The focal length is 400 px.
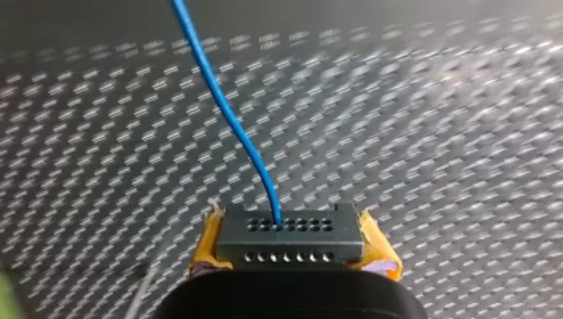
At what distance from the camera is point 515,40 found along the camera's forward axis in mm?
257

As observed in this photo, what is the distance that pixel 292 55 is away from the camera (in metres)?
0.272

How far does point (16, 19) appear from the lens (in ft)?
0.896

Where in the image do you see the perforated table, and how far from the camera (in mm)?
[432,132], 292 mm

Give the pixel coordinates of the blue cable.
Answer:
[226,112]

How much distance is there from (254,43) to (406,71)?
105 mm

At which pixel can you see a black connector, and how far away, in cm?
(290,230), 11.8 cm

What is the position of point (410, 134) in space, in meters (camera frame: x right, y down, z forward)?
(0.094, -0.026, 0.294)

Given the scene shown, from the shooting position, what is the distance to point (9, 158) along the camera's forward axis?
330 mm

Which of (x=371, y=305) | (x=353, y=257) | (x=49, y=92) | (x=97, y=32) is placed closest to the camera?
(x=371, y=305)

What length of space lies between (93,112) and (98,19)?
0.229 ft

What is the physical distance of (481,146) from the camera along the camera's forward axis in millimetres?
295

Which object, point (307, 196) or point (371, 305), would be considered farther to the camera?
point (307, 196)

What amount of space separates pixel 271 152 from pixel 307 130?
0.108 feet

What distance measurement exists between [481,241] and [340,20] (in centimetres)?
21.6

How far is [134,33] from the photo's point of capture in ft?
0.894

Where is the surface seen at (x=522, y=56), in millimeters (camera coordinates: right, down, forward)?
(156, -74, 262)

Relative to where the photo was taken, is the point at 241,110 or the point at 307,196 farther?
the point at 307,196

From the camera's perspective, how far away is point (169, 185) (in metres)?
0.331

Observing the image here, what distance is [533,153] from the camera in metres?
0.295
